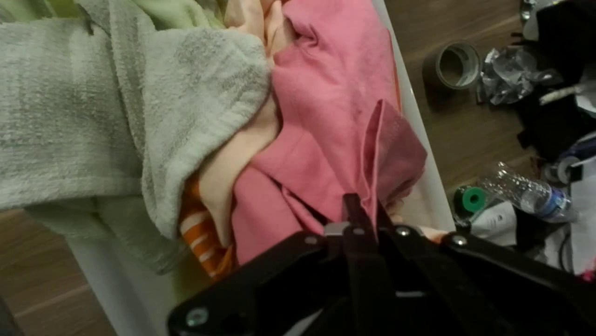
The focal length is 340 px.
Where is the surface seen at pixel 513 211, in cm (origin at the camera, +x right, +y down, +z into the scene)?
(41.9, 8.1, 67.0)

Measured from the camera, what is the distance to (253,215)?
7.00 inches

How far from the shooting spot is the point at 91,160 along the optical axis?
8.49 inches

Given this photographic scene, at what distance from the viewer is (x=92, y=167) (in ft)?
0.704

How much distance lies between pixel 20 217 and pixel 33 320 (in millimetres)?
181

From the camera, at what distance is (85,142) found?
21.5cm

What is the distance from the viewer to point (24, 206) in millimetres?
196

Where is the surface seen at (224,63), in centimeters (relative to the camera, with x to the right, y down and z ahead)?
(-4.5, -6.4, 20.7)

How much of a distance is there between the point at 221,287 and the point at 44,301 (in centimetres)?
66.4

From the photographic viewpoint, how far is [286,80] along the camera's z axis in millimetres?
197

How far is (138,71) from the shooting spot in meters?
0.232

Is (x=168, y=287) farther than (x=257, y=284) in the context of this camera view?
Yes

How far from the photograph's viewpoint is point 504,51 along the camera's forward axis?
65.0cm

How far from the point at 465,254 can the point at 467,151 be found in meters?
0.620

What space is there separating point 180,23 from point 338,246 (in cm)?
21.2

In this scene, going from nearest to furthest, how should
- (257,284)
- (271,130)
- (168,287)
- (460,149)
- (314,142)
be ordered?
(257,284), (314,142), (271,130), (168,287), (460,149)

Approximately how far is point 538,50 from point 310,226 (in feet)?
2.301

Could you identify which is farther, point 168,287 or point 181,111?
point 168,287

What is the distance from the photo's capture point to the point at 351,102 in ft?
0.602

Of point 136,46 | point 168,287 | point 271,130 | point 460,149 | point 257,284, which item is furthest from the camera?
point 460,149

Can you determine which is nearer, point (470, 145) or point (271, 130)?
point (271, 130)

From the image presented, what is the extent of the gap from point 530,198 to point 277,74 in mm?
639

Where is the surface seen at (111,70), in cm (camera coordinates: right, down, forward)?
(-12.6, -6.7, 23.1)
